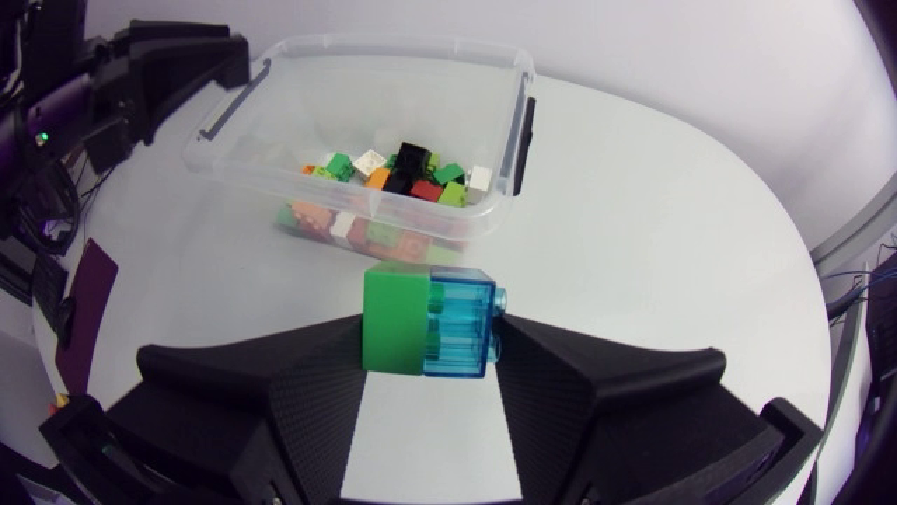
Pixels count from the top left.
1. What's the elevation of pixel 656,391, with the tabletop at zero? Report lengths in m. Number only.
0.263
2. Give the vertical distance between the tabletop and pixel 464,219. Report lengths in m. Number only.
0.177
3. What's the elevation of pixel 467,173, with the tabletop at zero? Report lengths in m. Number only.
0.027
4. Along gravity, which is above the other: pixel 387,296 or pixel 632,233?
pixel 387,296
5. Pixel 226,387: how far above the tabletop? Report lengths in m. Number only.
0.269
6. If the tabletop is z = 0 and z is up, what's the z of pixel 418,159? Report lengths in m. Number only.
0.056
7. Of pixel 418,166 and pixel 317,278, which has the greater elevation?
pixel 418,166
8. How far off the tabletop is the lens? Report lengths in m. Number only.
0.319
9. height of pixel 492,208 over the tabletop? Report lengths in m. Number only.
0.177
